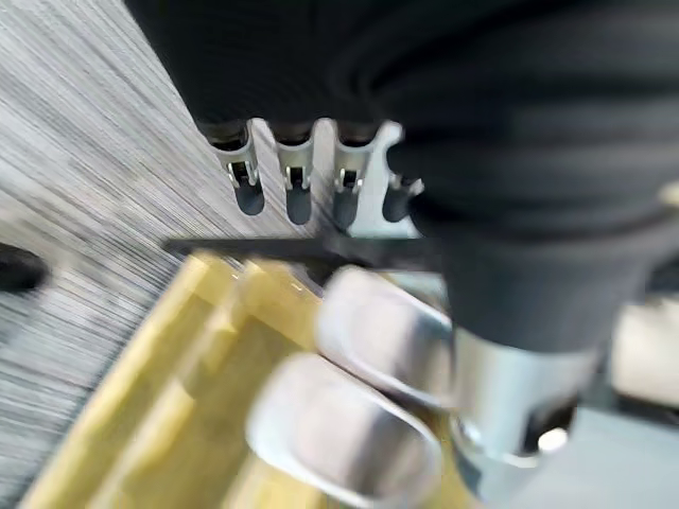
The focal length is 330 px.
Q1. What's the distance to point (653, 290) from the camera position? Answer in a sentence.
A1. Measured from the camera, point (653, 290) is 139 mm away.

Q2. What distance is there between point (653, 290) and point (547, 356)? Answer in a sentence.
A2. The distance of point (653, 290) from point (547, 356) is about 109 mm.

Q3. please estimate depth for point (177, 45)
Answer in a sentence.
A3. Along the camera's viewing axis, point (177, 45) is 62 mm out.

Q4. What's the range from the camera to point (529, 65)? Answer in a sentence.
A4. From the viewpoint of this photo, point (529, 65) is 40 mm away.

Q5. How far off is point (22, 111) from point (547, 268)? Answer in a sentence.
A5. The 3D distance between point (547, 268) and point (22, 111) comes to 669 mm.

